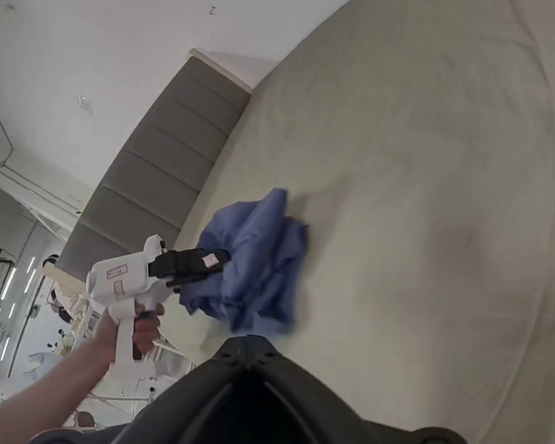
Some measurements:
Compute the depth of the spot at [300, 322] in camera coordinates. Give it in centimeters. around 28.0 cm
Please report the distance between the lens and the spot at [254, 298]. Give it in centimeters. around 33.7 cm
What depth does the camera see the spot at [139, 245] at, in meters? around 0.865 m
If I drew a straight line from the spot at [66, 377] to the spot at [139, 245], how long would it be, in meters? around 0.625 m
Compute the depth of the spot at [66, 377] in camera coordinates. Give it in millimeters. around 283 mm
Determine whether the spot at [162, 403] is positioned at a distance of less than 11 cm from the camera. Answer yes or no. yes
